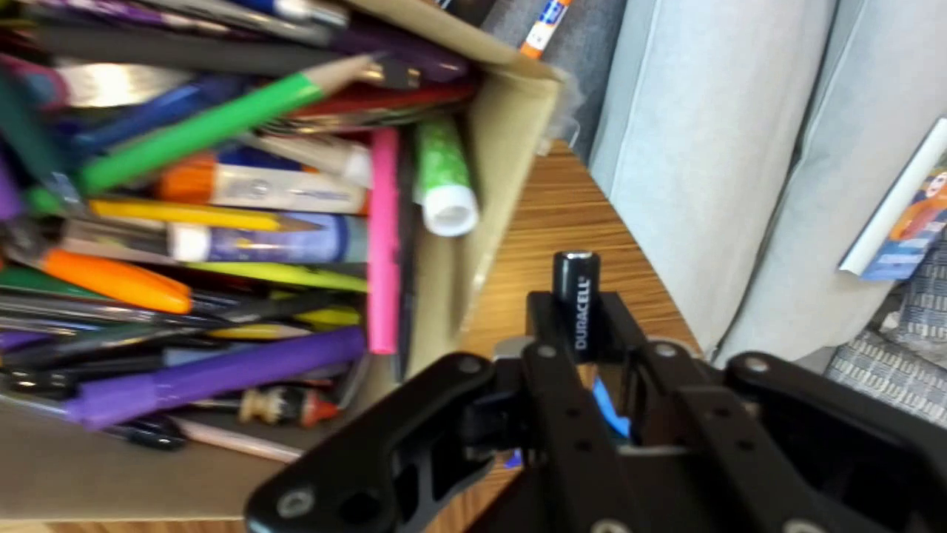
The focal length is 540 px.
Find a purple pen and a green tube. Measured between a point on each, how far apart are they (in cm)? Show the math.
Purple pen: at (223, 377), depth ~ 22.6 cm
Green tube: at (443, 166), depth ~ 21.6 cm
Gap across the image ~ 12.6 cm
Depth gap = 22.6 - 21.6 = 1.0 cm
Straight-line distance = sqrt(gap across the image**2 + depth gap**2) = sqrt(12.6**2 + 1.0**2) = 12.6 cm
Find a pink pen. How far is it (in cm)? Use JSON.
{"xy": [384, 244], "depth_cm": 20.9}
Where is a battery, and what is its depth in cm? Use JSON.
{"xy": [576, 277], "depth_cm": 15.6}
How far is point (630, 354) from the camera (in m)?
0.130
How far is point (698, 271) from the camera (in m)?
0.860
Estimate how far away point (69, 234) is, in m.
0.191
